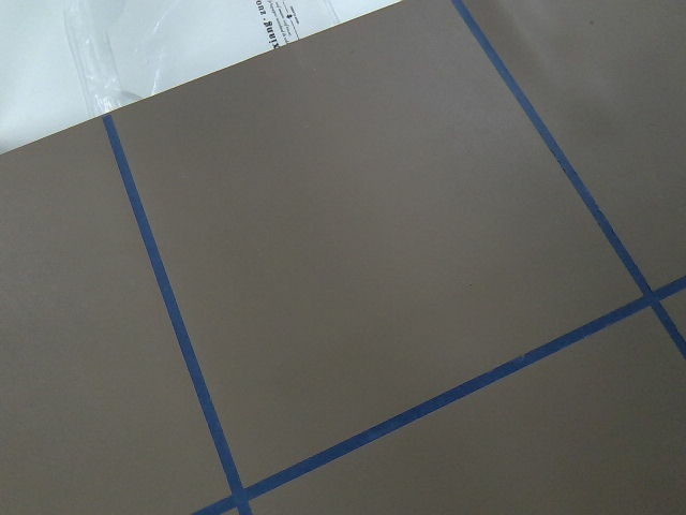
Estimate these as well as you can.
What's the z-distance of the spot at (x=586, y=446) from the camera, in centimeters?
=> 41.3 centimeters
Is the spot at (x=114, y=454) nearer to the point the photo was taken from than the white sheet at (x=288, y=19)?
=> Yes
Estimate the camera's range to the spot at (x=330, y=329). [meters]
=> 0.447 meters
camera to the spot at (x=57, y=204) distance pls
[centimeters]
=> 48.9 centimeters
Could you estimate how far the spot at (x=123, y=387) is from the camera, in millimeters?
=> 435 millimeters
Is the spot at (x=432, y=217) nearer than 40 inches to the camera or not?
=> Yes
